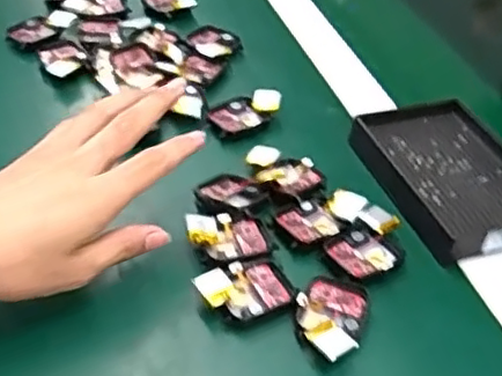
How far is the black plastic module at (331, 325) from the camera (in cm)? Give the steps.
Edge pixels: (331, 277), (331, 363)
Actual span: about 4.8 cm
Span in pixels = 363 - 277 = 86 px
Focal length: about 690 px
Distance from the camera = focal length * actual span / span in pixels = 690 * 4.8 / 86 = 38.5 cm
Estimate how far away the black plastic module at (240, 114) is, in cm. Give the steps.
Edge pixels: (208, 124), (282, 96)
Actual span: about 6.1 cm
Span in pixels = sqrt((282 - 208)^2 + (124 - 96)^2) = 79 px
Distance from the camera = focal length * actual span / span in pixels = 690 * 6.1 / 79 = 53.3 cm
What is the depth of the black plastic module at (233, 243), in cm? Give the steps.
Edge pixels: (188, 240), (269, 238)
Actual span: about 5.0 cm
Span in pixels = sqrt((269 - 188)^2 + (240 - 238)^2) = 81 px
Distance from the camera = focal length * actual span / span in pixels = 690 * 5.0 / 81 = 42.6 cm
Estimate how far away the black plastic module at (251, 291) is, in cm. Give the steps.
Edge pixels: (206, 304), (283, 275)
Actual span: about 4.8 cm
Span in pixels = sqrt((283 - 206)^2 + (304 - 275)^2) = 82 px
Distance from the camera = focal length * actual span / span in pixels = 690 * 4.8 / 82 = 40.4 cm
